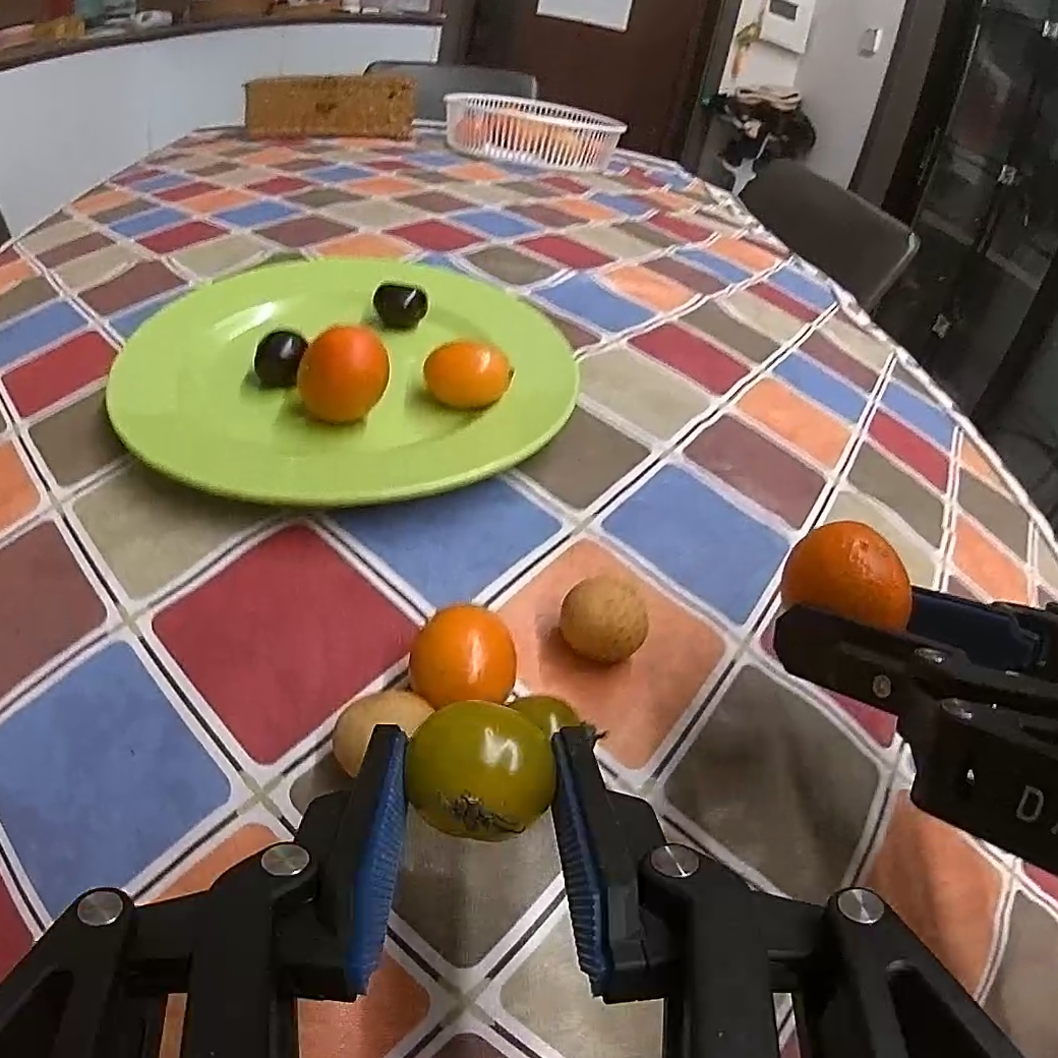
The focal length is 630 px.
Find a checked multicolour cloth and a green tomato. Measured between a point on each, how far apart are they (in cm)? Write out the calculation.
Checked multicolour cloth: pixel (79, 780), depth ≈ 14.6 cm
Green tomato: pixel (481, 767), depth ≈ 10.7 cm
Offset in the image plane ≈ 11.7 cm
Depth offset = 14.6 - 10.7 = 3.9 cm
Total distance = √(offset in the image plane² + depth offset²) = √(11.7² + 3.9²) = 12.3 cm
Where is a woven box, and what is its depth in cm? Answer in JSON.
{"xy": [329, 104], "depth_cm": 68.6}
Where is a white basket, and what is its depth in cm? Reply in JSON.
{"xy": [534, 131], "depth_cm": 67.5}
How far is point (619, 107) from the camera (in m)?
1.799
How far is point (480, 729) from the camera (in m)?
0.111
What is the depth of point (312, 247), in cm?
40.0
